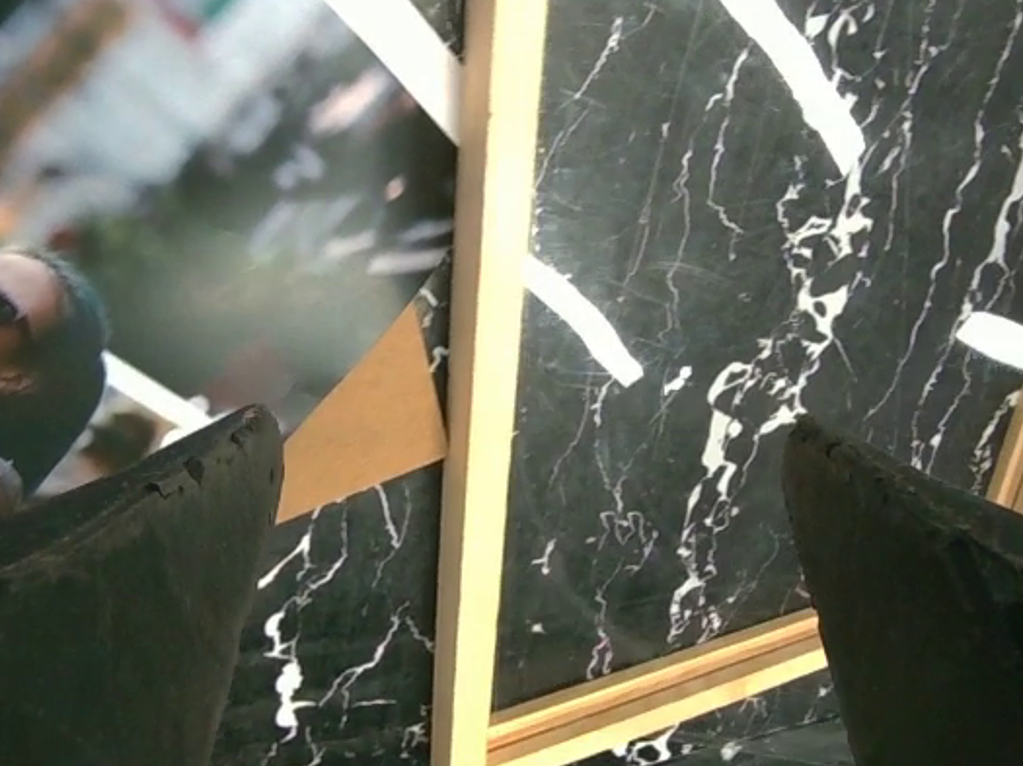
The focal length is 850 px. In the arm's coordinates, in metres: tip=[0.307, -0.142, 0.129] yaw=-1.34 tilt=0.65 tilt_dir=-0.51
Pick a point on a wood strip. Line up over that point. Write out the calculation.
Wood strip: at (482, 322)
Spot straight below the gripper: (358, 249)
Error right in the image: about 0.031 m
Error up in the image: about -0.024 m
Image right, in the arm's axes = (cos(yaw), sin(yaw)) = (cos(-1.34), sin(-1.34)) = (0.229, -0.973)
Image up, in the arm's axes = (-sin(yaw), cos(yaw)) = (0.973, 0.229)
Move = error right * image right + error up * image up = 0.031 * (0.229, -0.973) + (-0.024) * (0.973, 0.229) = (-0.016, -0.036) m
Goal = tip + move = (0.307, -0.142) + (-0.016, -0.036) = (0.291, -0.178) m
Length of the move = sqrt((-0.016)^2 + (-0.036)^2) = 0.039 m
Lined up to begin with (within 0.02 m)? 0.039 >= 0.02, so no
